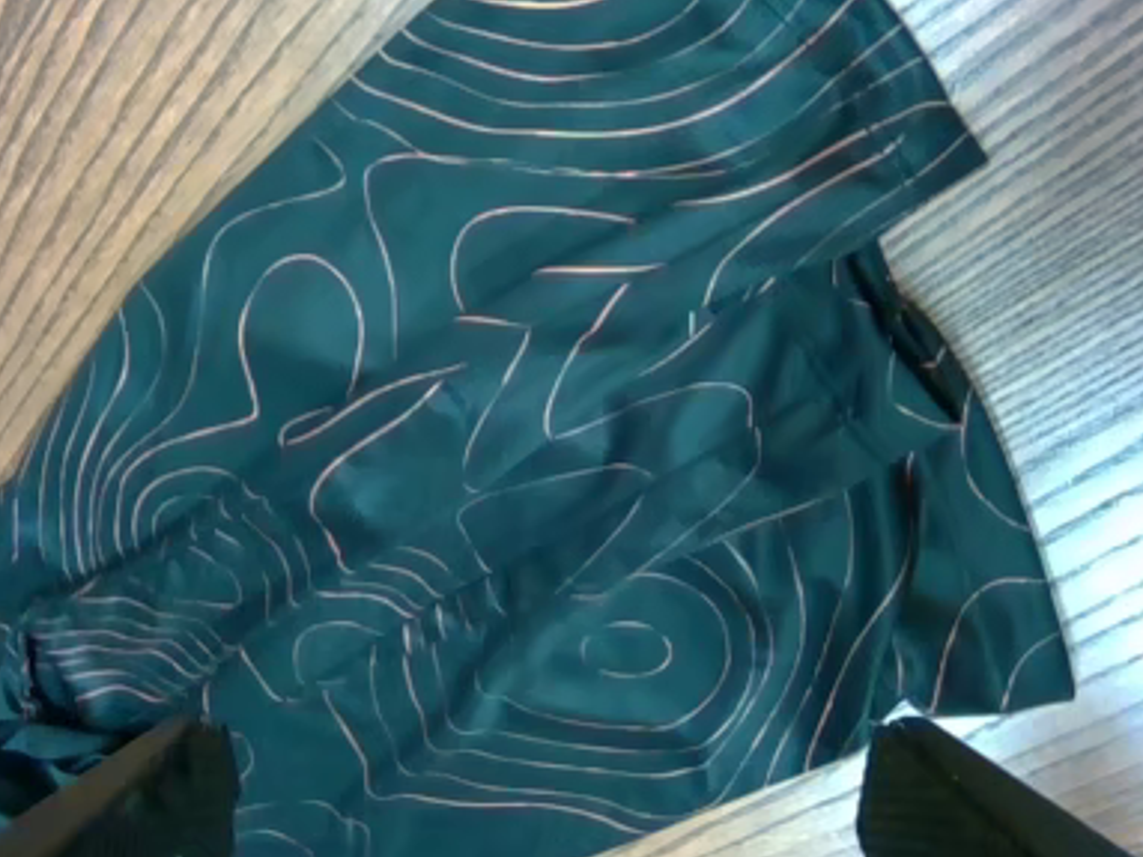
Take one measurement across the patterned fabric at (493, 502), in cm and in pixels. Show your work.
Physical size ~ 24.5 cm
Edges: (216, 209), (760, 784)
Size in pixels = sqrt((760 - 216)**2 + (784 - 209)**2) = 792 px
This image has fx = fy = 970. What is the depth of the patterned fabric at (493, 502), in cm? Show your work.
Depth = focal length * physical size / size in pixels = 970 * 24.5 / 792 = 30.0 cm
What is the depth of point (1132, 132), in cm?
21.3
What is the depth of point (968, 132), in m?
0.216
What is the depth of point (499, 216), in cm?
26.6
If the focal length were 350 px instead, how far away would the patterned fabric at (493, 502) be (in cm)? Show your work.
Depth = focal length * physical size / size in pixels = 350 * 24.5 / 792 = 10.8 cm
